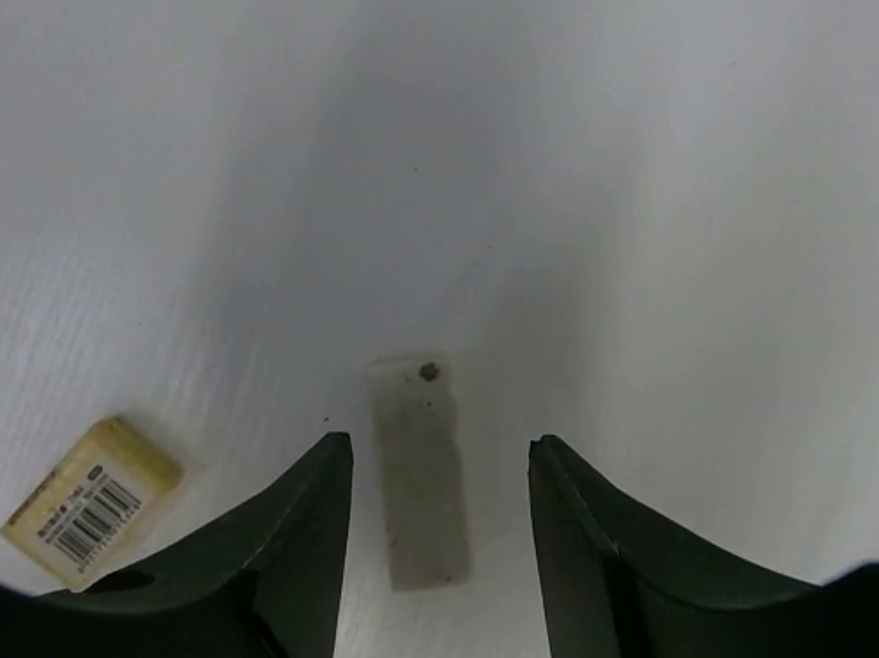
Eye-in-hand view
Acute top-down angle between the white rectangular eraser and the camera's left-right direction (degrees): 84 deg
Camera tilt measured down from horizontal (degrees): 85 deg
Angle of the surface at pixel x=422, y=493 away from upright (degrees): 88 deg
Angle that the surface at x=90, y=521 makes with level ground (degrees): 2 deg
